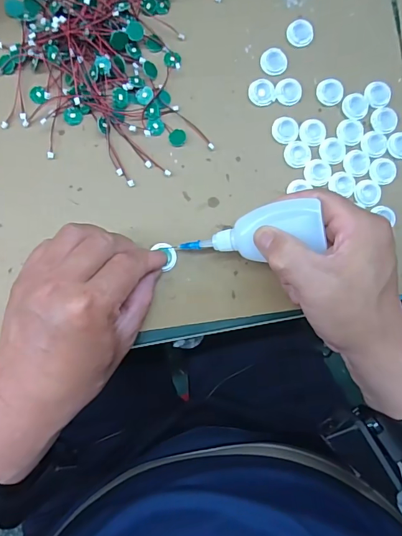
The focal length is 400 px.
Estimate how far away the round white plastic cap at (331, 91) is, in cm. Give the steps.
Edges: (329, 78), (329, 106)
True span ~ 2.5 cm
Apparent span = 106 - 78 = 28 px
Depth = focal length * true span / apparent span = 400 * 2.5 / 28 = 35.7 cm
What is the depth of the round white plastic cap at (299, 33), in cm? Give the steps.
Edges: (299, 19), (299, 48)
True span ~ 2.5 cm
Apparent span = 48 - 19 = 29 px
Depth = focal length * true span / apparent span = 400 * 2.5 / 29 = 34.5 cm
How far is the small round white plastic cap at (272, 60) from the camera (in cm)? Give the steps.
Edges: (274, 47), (274, 76)
True span ~ 2.5 cm
Apparent span = 76 - 47 = 29 px
Depth = focal length * true span / apparent span = 400 * 2.5 / 29 = 34.5 cm
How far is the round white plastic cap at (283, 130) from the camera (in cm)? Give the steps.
Edges: (285, 116), (285, 145)
True span ~ 2.4 cm
Apparent span = 145 - 116 = 29 px
Depth = focal length * true span / apparent span = 400 * 2.4 / 29 = 33.1 cm
